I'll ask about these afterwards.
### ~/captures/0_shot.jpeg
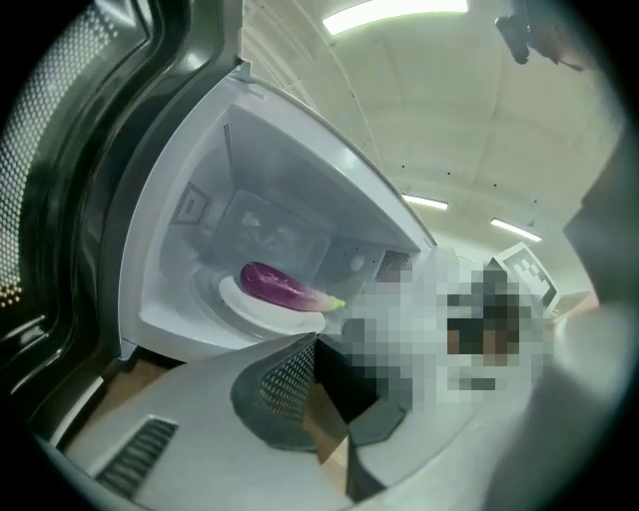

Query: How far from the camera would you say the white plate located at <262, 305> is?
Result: ~174 millimeters
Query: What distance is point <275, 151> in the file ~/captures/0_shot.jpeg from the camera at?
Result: ~123 millimeters
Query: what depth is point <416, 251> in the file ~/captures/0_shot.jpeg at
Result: ~205 millimeters
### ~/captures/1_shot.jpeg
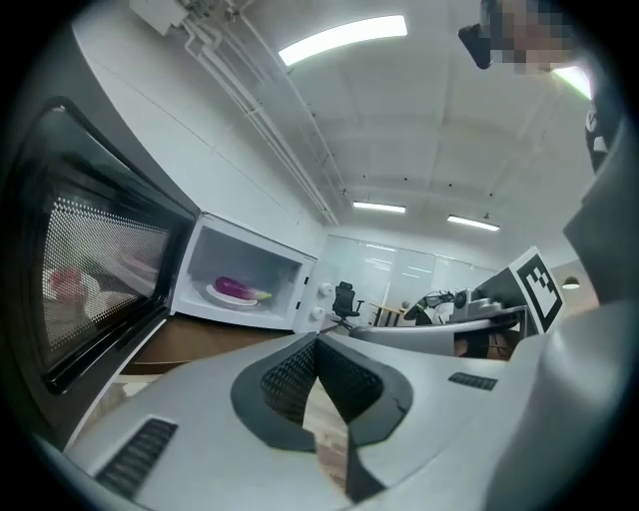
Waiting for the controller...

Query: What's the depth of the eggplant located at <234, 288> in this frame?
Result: ~390 millimeters
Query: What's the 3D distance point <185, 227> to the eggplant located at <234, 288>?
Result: ~226 millimeters
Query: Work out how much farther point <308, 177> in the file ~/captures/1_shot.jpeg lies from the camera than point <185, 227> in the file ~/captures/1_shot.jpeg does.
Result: ~2681 millimeters
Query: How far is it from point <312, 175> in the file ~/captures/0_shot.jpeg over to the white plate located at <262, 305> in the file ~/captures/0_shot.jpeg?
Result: ~160 millimeters
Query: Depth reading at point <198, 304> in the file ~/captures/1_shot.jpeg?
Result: ~281 millimeters
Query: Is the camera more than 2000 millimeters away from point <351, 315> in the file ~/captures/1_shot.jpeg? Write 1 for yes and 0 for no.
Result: 1
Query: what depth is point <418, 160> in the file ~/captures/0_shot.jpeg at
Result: ~2616 millimeters
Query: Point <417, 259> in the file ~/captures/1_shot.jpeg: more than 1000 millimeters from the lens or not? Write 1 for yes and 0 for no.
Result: 1
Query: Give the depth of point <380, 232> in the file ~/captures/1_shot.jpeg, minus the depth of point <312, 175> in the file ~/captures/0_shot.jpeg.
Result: 3978 millimeters
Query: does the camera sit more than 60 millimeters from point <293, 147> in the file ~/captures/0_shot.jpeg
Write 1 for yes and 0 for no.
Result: 1
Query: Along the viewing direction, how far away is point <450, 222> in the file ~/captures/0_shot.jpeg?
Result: ~3255 millimeters
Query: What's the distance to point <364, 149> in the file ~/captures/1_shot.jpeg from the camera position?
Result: ~2778 millimeters
